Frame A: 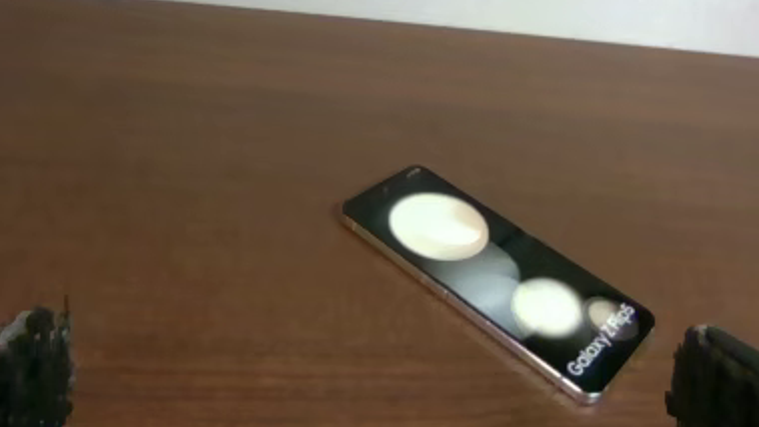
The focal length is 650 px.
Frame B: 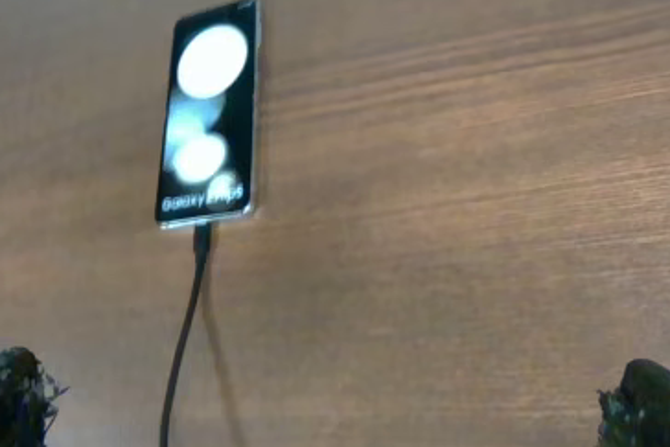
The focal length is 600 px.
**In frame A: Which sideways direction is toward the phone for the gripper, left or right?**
right

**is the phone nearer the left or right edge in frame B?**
left

